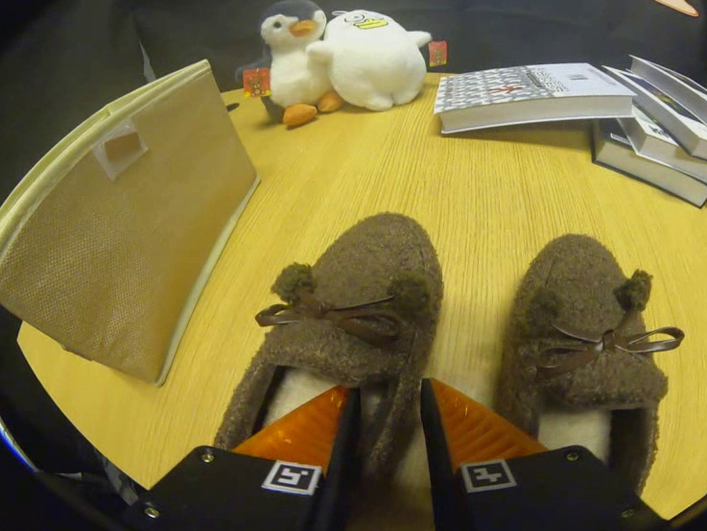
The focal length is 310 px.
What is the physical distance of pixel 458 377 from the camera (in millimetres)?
183

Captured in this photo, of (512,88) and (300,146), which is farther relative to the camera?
(300,146)

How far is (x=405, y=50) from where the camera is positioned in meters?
0.33

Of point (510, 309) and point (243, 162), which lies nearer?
point (510, 309)

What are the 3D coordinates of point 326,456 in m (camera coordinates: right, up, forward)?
(-0.011, -0.069, 0.082)

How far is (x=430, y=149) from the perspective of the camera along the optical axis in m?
0.32

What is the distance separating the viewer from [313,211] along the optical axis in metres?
0.30

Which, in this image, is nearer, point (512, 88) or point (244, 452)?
point (244, 452)

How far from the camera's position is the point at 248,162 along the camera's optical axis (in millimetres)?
323

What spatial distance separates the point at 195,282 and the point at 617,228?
38.9 centimetres

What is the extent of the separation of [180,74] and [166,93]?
0.095 ft

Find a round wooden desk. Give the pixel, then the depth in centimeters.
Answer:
[460, 192], 27.5 centimeters

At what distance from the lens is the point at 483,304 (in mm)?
209

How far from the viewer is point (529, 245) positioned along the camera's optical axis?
22.7 cm

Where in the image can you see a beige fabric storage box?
[126, 221]

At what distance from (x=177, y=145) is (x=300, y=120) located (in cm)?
24.3

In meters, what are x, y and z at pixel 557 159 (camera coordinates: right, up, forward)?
(0.220, 0.134, 0.273)

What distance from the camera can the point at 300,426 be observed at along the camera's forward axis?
100 mm

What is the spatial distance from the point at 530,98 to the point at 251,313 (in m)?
0.37
